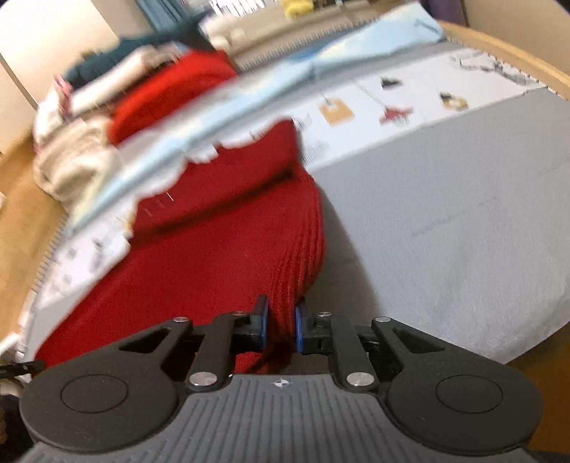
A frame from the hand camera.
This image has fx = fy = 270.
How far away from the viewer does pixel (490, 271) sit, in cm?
22.1 cm
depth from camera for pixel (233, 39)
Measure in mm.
1106 mm
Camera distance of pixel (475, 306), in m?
0.212 m
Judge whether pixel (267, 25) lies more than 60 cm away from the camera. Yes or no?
yes
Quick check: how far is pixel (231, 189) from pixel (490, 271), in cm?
40.9 cm
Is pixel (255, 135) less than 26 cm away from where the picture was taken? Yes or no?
no
